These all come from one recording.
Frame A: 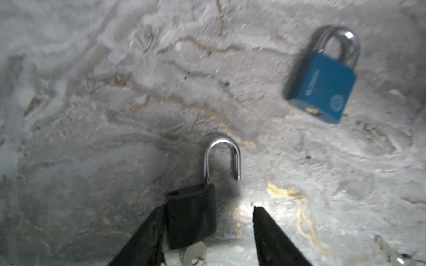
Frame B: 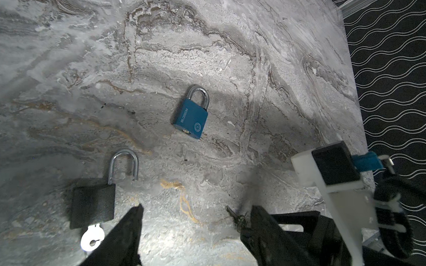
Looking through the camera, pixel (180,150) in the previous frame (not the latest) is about 11.0 cm away.
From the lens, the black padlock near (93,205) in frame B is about 13.5 cm away.
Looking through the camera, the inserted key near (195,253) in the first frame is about 10.5 cm away.
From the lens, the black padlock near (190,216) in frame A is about 9.4 cm away.
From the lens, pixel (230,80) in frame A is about 11.3 cm away.
